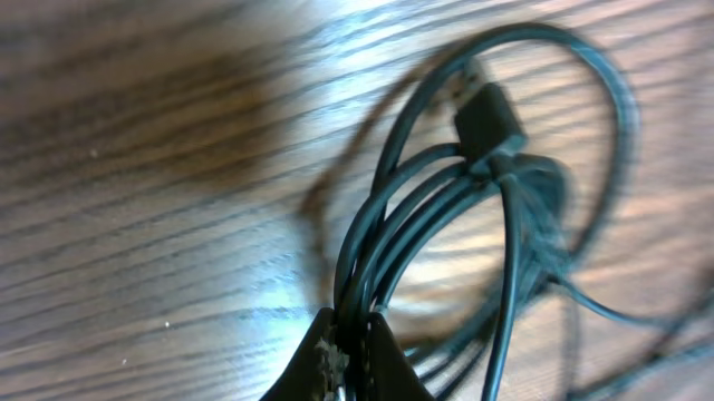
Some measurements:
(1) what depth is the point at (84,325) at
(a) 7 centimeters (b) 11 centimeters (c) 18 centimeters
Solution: (b)
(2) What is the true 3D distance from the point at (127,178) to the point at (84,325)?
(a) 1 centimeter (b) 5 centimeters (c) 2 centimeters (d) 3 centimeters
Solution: (b)
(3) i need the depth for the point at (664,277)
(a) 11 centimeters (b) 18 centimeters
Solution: (b)
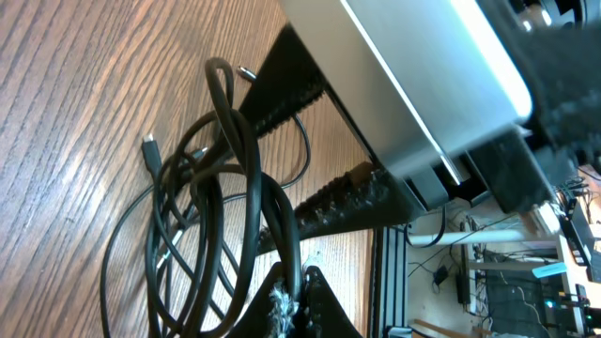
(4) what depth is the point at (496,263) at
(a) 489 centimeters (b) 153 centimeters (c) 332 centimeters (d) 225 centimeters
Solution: (d)
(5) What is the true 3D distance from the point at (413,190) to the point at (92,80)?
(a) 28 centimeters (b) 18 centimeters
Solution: (a)
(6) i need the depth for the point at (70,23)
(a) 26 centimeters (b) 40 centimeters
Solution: (a)
